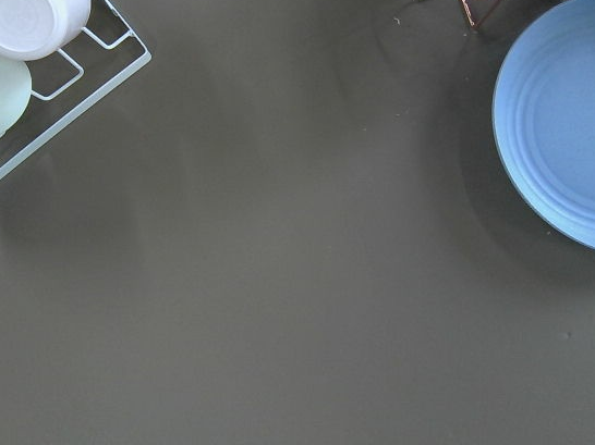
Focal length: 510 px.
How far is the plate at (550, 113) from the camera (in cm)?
42.9
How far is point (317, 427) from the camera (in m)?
0.416
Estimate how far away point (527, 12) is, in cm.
45.3
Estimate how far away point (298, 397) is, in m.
0.421
